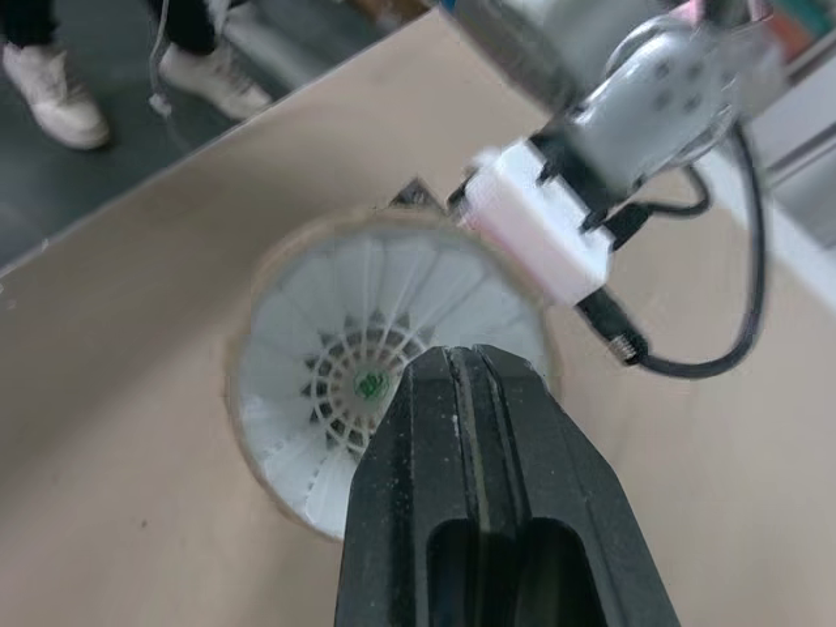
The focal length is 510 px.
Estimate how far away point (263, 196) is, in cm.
25.2
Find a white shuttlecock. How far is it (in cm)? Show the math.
Location: (353, 340)
Endpoints: (237, 441), (502, 257)
Apparent size = sqrt((502 - 237)^2 + (441 - 257)^2) = 323 px
Real size: about 7.5 cm
Depth = focal length * real size / apparent size = 510 * 7.5 / 323 = 11.8 cm
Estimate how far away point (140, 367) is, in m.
0.191
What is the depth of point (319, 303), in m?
0.123
